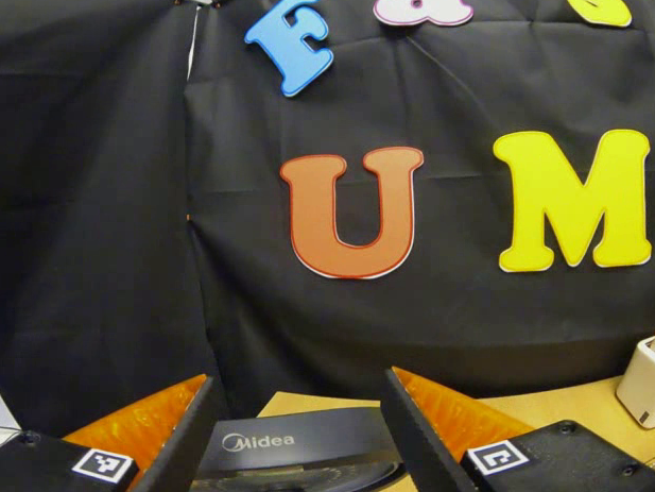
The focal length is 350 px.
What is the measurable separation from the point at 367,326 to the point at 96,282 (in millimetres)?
617

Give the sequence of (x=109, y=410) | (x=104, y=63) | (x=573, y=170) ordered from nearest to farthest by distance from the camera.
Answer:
(x=573, y=170), (x=104, y=63), (x=109, y=410)

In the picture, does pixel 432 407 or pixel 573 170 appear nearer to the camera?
pixel 432 407

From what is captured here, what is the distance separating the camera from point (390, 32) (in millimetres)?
550

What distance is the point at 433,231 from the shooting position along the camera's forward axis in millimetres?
599

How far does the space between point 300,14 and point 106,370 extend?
1.087 m

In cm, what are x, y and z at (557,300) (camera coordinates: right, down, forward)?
(42.6, 11.6, 50.9)

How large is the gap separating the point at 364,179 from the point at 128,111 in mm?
585

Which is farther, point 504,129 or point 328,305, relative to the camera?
point 328,305

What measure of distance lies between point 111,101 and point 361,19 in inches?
23.88

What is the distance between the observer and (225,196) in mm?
761

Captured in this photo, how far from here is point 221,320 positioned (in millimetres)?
830

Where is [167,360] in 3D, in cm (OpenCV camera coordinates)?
(-41.6, 35.0, 77.1)

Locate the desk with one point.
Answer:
(569, 406)

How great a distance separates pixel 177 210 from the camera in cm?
78.9

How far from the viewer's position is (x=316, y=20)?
1.962 feet

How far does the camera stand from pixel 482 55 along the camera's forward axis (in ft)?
1.572

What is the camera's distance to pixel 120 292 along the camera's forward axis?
684 millimetres
